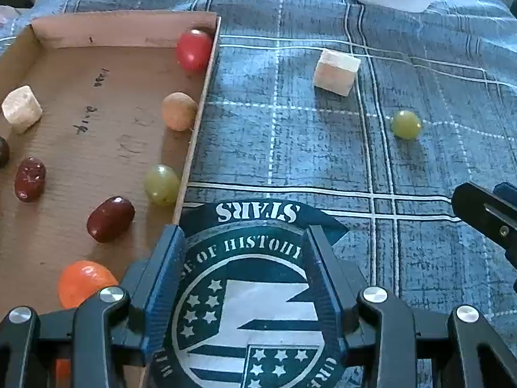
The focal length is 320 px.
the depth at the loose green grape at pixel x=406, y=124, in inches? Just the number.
8.4
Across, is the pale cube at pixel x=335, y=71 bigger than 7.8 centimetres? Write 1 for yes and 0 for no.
0
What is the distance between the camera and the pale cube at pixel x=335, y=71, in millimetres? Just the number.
228
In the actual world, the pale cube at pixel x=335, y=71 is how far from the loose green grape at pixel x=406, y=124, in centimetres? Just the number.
6.5
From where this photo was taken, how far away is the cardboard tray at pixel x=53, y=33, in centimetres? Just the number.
26.6
